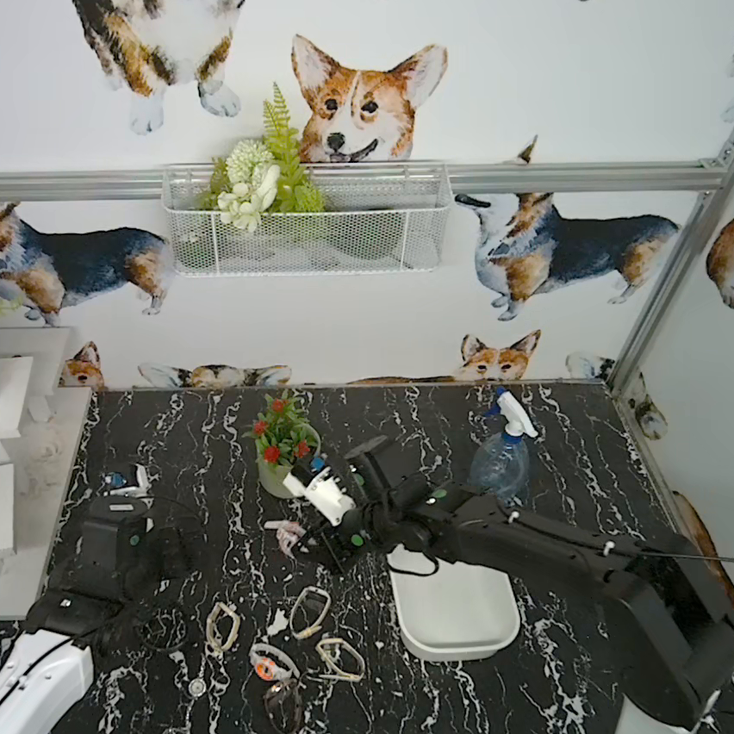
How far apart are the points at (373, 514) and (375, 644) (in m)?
0.251
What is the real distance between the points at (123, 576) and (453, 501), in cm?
34.9
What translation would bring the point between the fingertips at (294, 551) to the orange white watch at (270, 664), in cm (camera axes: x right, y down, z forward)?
-3.3, 15.0, -1.3
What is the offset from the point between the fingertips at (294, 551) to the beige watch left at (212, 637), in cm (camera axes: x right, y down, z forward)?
-11.6, 12.9, 3.5
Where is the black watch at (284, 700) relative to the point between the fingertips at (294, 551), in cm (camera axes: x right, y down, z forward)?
-1.3, 19.9, -1.3
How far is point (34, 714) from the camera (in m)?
0.502
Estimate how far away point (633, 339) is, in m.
1.191
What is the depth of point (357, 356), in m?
1.239
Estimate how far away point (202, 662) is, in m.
0.899
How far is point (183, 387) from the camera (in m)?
1.283
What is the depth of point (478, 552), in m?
0.627
